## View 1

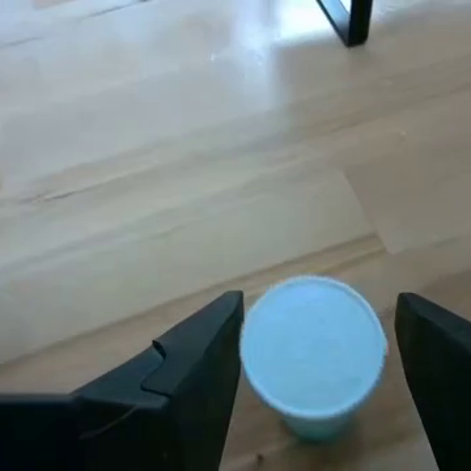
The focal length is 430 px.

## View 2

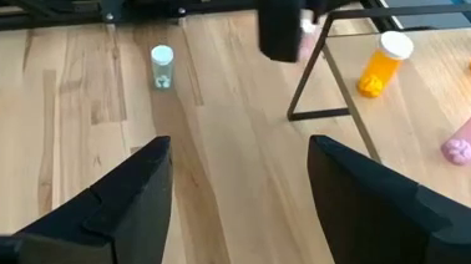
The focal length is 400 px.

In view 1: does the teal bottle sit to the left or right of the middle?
right
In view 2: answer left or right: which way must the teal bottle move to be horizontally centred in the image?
right
